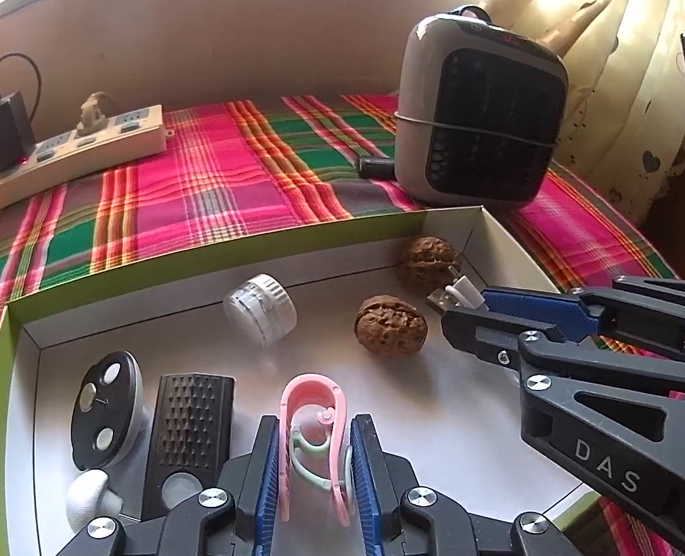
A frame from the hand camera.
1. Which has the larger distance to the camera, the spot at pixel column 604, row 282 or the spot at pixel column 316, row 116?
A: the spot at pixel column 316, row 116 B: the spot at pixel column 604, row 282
A
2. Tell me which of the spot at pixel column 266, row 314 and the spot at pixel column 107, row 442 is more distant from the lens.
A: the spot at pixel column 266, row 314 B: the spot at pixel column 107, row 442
A
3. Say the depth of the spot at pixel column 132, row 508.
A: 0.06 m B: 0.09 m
B
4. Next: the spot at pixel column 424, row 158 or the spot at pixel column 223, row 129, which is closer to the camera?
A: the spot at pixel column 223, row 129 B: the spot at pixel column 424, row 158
B
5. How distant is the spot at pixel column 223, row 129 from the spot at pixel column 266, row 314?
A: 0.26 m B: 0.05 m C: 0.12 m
A
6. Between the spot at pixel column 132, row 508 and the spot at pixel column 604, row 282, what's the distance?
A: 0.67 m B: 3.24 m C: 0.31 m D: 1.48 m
C
